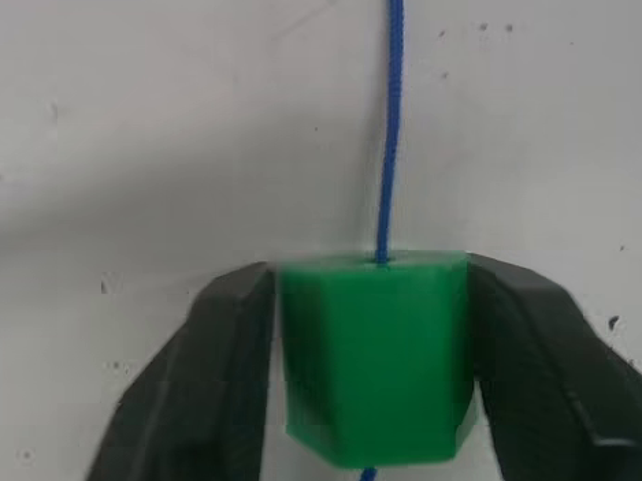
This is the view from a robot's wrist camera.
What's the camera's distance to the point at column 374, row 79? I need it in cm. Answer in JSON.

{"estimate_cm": 9.9}

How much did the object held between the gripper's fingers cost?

The price of the object cannot be determined from the photo.

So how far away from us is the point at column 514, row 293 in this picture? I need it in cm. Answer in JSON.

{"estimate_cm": 7.5}

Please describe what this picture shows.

Two dark gripper fingers hold a green block with a blue cord passing through it, above a pale surface marked with small dark specks.

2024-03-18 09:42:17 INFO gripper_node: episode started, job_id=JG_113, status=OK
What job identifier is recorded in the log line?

The recorded job identifier is JG_113.

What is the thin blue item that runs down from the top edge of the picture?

A blue cord

